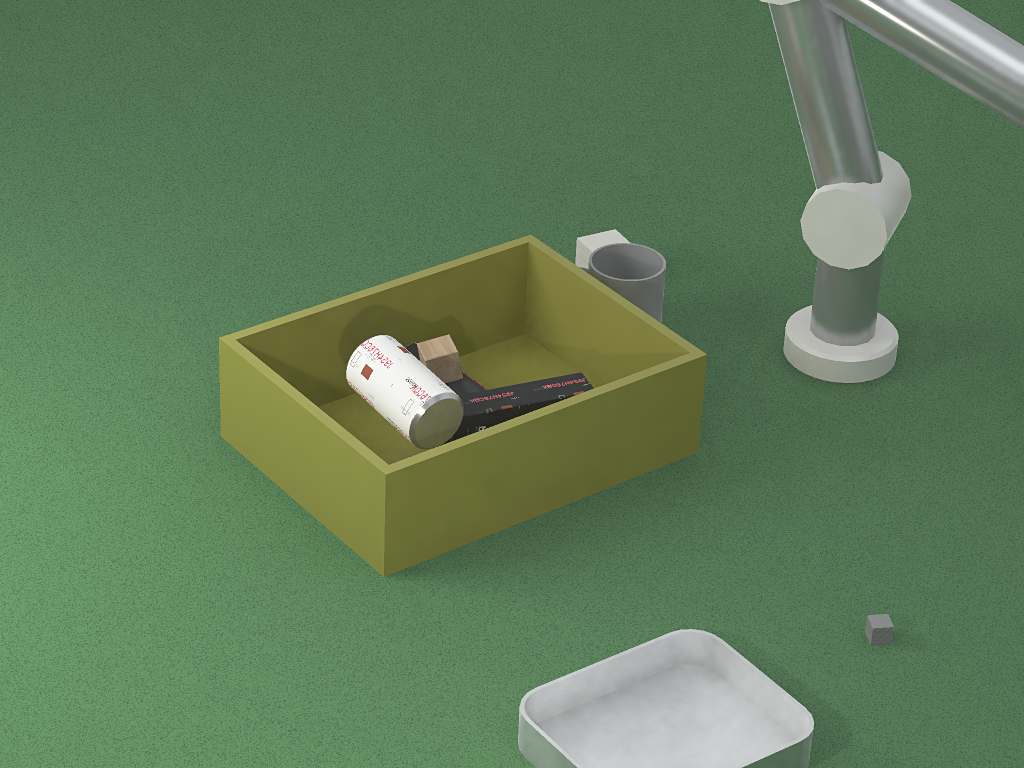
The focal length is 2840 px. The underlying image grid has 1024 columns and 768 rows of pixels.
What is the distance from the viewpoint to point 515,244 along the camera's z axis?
309.4cm

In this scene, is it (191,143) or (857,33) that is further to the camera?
(857,33)

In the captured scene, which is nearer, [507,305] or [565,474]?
[565,474]

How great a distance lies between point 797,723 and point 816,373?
62.8 centimetres

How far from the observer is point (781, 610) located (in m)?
2.747

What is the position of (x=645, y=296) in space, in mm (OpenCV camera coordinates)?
(146, -95, 3100)

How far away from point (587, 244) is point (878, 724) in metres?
0.831

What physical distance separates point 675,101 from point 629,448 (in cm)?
88.7

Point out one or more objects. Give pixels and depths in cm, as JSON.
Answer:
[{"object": "cube", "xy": [441, 358], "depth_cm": 295.5}, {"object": "block", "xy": [879, 629], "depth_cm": 269.6}]

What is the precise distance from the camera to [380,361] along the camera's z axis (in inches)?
112.06

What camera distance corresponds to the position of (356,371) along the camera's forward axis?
286.1 centimetres

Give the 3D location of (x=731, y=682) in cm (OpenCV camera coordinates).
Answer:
(20.4, 27.7, 263.6)

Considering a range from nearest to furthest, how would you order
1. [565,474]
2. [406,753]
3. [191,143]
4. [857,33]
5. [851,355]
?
1. [406,753]
2. [565,474]
3. [851,355]
4. [191,143]
5. [857,33]

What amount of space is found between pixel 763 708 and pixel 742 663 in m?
0.045

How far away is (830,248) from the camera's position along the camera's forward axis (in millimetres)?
3031

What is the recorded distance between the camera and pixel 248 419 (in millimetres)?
2905

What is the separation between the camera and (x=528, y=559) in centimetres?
280.3

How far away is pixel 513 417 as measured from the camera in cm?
288.7
